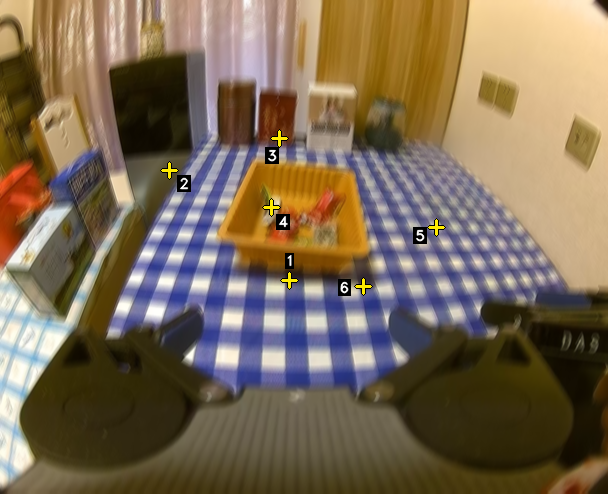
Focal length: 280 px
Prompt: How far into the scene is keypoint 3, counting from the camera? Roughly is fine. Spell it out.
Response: Eighty-one centimetres.

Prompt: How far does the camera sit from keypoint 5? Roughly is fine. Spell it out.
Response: Fifty-five centimetres.

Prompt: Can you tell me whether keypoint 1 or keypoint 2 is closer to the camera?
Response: Keypoint 1.

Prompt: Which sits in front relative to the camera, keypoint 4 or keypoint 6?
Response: Keypoint 6.

